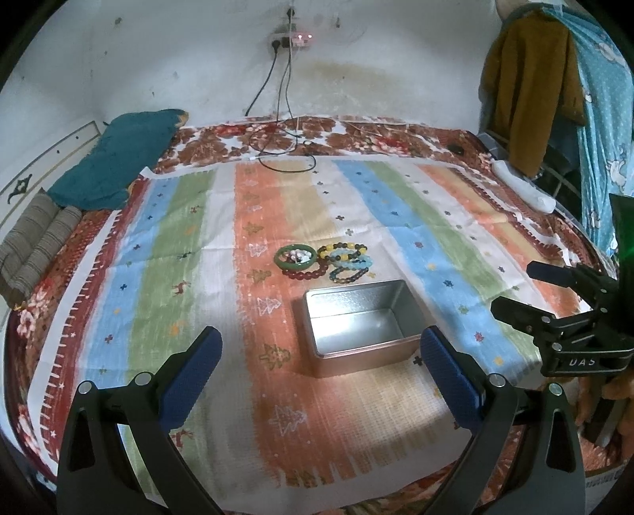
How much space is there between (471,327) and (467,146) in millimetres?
1083

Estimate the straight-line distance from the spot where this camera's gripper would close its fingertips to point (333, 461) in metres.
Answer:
0.19

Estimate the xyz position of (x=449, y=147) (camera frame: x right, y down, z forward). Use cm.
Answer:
(64.3, -56.9, 99.9)

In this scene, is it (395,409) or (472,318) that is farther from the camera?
(472,318)

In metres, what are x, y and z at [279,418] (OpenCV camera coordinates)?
(-0.047, 0.176, 0.229)

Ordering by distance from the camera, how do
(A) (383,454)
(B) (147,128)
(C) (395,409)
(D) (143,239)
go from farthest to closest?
(B) (147,128), (D) (143,239), (C) (395,409), (A) (383,454)

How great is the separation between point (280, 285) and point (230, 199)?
0.29 meters

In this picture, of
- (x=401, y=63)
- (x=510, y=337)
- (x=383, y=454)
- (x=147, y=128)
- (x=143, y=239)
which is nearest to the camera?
(x=383, y=454)

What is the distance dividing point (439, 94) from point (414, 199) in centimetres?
86.9

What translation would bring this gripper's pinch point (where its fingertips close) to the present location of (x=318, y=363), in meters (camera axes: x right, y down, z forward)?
(-0.002, 0.074, 0.116)

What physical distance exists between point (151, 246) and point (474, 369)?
53.8 cm

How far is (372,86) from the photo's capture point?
91.2 cm

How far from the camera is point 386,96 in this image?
0.95 meters

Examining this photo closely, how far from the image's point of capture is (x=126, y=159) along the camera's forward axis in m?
0.56

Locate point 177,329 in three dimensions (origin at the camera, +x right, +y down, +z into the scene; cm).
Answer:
(-20.6, 9.8, 29.7)

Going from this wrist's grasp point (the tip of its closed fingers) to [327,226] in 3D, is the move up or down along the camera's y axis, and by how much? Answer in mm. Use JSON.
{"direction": "up", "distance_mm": 109}

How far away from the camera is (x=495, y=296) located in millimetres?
391

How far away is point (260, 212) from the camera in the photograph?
521mm

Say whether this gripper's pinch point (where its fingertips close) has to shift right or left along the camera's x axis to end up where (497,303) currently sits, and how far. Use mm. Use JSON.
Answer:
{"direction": "right", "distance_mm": 125}

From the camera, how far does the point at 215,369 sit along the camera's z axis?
0.26 m

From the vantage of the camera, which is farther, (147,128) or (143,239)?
(147,128)

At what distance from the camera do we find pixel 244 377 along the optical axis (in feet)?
0.85

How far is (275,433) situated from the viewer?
214mm

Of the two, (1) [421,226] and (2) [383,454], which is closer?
(2) [383,454]

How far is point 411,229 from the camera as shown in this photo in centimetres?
51.9

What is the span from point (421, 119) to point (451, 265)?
1017 mm

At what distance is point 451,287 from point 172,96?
122.4 centimetres
